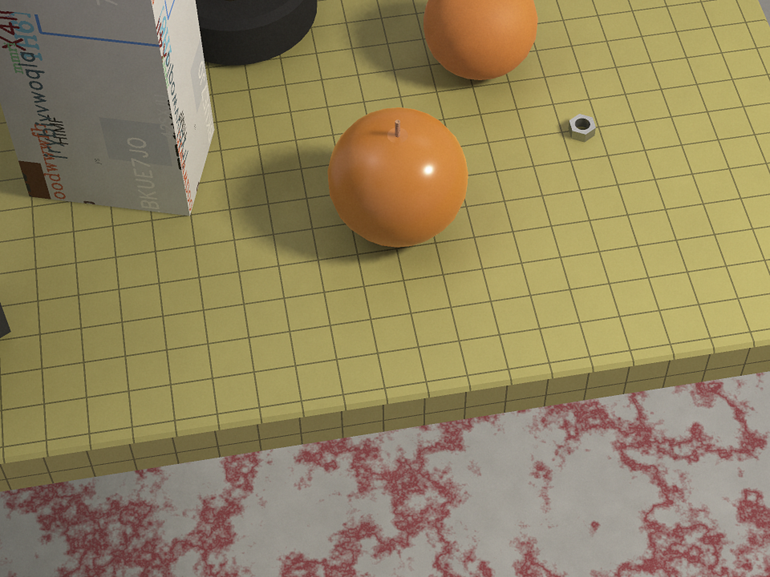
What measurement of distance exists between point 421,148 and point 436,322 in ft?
0.285

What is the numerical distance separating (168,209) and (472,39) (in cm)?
18.2

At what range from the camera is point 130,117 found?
76.7 centimetres

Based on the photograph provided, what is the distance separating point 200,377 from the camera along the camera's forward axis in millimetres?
770

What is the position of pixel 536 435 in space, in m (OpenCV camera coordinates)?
(0.164, 0.159, 1.723)

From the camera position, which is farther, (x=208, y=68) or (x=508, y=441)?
(x=508, y=441)

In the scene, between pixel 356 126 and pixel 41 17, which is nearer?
pixel 41 17

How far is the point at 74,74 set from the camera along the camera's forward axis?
2.451 feet

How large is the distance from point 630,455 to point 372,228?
0.989 m

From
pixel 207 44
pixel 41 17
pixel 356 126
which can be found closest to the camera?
pixel 41 17

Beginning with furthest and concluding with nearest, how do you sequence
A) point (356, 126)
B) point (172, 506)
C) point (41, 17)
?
1. point (172, 506)
2. point (356, 126)
3. point (41, 17)

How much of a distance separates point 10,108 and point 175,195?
93 mm

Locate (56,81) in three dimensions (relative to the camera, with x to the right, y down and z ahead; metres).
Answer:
(-0.156, -0.098, 0.753)

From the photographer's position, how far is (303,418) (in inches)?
29.94

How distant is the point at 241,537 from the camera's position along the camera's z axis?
5.435ft

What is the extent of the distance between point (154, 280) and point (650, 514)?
38.59 inches

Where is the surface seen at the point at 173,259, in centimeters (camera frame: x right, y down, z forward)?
(-10.8, -1.5, 81.1)

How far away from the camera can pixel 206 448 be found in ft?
2.518

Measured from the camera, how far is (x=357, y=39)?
0.897 metres

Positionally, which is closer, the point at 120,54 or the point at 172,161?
the point at 120,54

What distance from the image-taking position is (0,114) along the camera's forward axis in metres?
0.868

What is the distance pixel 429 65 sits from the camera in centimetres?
88.6

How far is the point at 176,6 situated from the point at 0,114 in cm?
17.2
